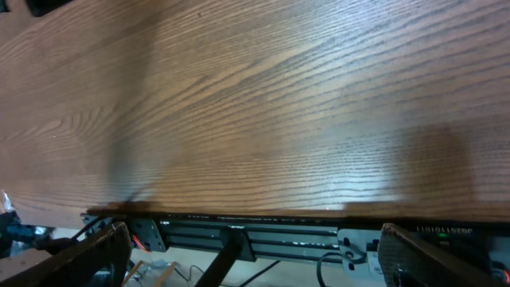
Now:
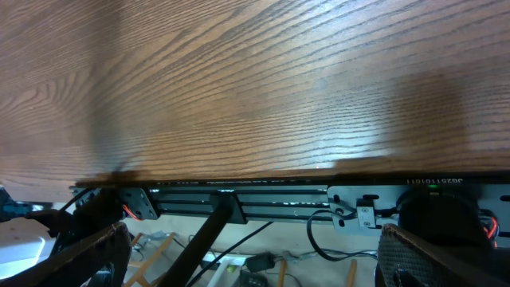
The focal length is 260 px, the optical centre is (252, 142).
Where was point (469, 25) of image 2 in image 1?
[470, 86]
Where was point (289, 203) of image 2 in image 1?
[299, 243]
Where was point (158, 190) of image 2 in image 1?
[168, 223]
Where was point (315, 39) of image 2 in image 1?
[327, 90]
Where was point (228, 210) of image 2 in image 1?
[237, 247]
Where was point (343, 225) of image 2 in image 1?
[352, 269]
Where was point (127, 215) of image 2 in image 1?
[136, 246]
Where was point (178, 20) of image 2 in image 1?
[200, 67]
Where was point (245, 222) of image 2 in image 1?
[254, 260]
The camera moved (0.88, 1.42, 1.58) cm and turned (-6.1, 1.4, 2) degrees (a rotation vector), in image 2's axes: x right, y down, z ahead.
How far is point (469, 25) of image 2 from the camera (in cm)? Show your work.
Match in image 1: (470, 86)
Lens distortion: small
Corrected for the turn = (470, 86) rotated by (6.1, -1.4, -2) degrees = (463, 50)
Disparity in y = 50 - 25 = 25 px
Pixels from centre = 50 - 142 = -92 px
Depth = (focal length * move down - pixels from centre * move ahead) / disparity = (260 * 1.42 - (-92) * 1.58) / 25 = (369.2 - (-145.36)) / 25 = 514.56 / 25 = 20.6 cm
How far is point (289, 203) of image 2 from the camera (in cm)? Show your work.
Match in image 1: (299, 243)
Lens distortion: small
Corrected for the turn = (299, 243) rotated by (6.1, -1.4, -2) degrees = (294, 210)
Disparity in y = 210 - 203 = 7 px, too small to triangulate
Estimated depth ~ 33.7 cm
